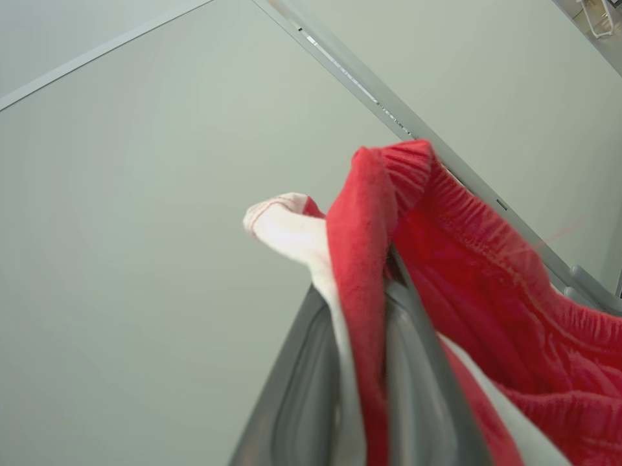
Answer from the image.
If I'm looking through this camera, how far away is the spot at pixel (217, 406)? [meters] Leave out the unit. 0.442
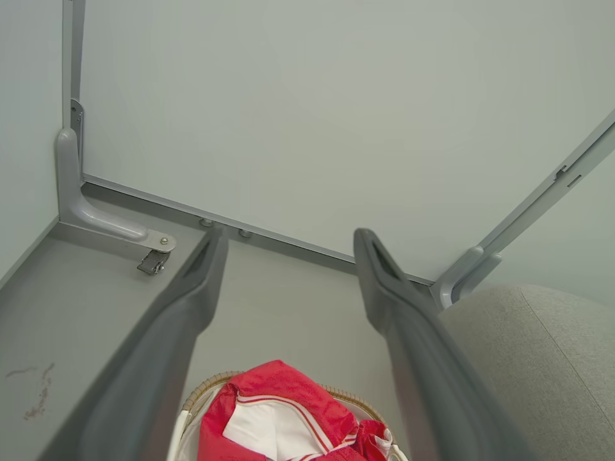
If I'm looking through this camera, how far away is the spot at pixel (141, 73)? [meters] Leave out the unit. 0.496
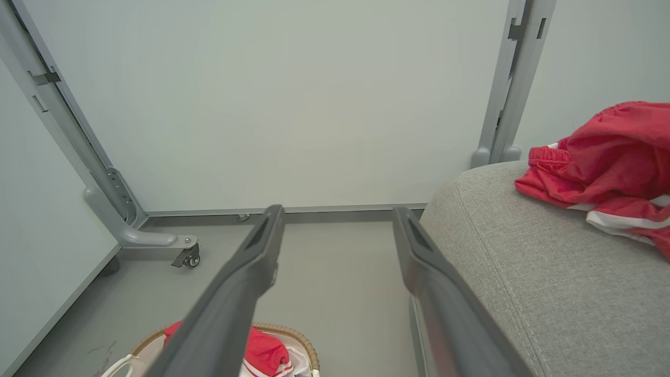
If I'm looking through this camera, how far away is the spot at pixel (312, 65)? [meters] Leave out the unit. 0.553
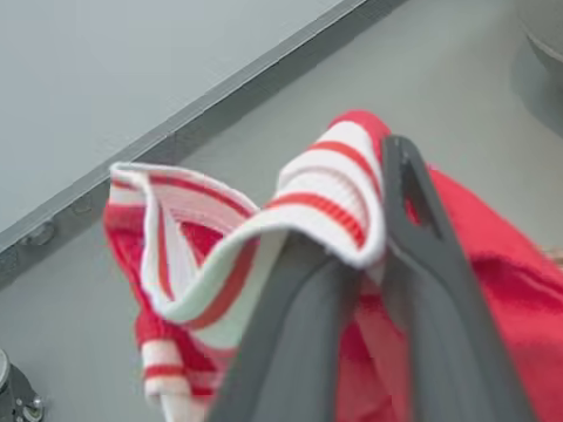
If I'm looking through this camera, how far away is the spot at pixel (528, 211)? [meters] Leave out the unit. 0.521
